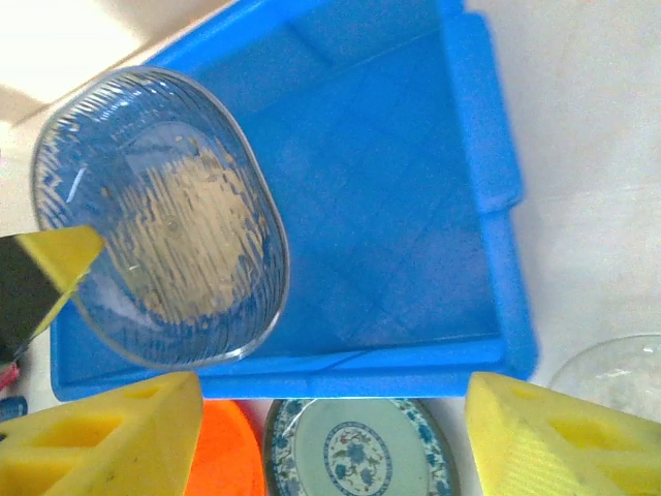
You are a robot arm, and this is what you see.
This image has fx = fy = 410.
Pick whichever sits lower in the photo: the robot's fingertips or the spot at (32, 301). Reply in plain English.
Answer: In the photo, the robot's fingertips appear lower than the spot at (32, 301).
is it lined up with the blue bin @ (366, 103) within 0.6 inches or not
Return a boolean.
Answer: False
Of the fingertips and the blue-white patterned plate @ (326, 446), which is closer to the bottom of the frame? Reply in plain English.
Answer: The blue-white patterned plate @ (326, 446) is nearer the bottom of the frame than the fingertips.
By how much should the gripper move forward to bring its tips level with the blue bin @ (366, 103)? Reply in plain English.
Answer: In the gripper's forward direction, the gap from the tips to the blue bin @ (366, 103) measures 10 inches.
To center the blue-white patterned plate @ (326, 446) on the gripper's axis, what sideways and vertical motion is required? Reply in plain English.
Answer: In the plane normal to the approach direction, the tool must move to align with the blue-white patterned plate @ (326, 446) by 0 inches to the left and 8 inches down.
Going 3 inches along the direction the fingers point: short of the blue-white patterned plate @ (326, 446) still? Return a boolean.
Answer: True
